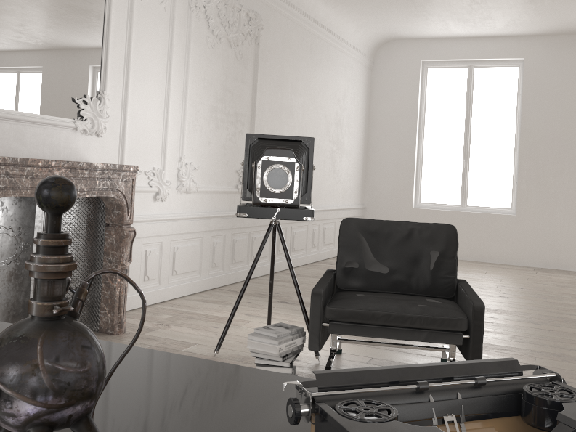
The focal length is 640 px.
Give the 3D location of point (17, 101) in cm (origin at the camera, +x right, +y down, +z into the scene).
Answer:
(-181, -77, 433)

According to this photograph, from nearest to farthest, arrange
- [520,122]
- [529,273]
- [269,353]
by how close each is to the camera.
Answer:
[269,353], [529,273], [520,122]

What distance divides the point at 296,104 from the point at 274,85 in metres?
0.72

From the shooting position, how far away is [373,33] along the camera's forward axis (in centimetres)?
1064

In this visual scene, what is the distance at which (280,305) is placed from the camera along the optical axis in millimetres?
6208

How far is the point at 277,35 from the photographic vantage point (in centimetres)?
783

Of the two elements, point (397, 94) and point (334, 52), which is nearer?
point (334, 52)

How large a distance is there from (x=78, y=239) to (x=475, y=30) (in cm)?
776

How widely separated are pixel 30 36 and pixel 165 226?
218cm

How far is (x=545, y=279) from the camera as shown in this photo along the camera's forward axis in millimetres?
9066

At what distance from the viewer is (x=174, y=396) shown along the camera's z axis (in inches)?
37.4

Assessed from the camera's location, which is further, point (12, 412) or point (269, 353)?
point (269, 353)

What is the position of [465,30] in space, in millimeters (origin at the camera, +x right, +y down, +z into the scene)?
(2932, -3048, 10298)

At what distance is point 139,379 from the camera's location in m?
1.02

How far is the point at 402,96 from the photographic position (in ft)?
37.0

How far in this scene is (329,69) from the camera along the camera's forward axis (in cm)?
954

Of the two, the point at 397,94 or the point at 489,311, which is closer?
the point at 489,311

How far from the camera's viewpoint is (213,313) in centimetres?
570

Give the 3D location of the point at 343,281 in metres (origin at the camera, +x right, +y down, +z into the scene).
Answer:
(0.37, 0.44, 4.34)

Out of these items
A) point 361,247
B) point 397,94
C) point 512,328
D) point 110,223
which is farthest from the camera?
point 397,94

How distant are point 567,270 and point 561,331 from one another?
16.5 ft

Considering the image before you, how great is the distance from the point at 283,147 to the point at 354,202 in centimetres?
668

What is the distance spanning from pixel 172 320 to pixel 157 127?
1.71 meters
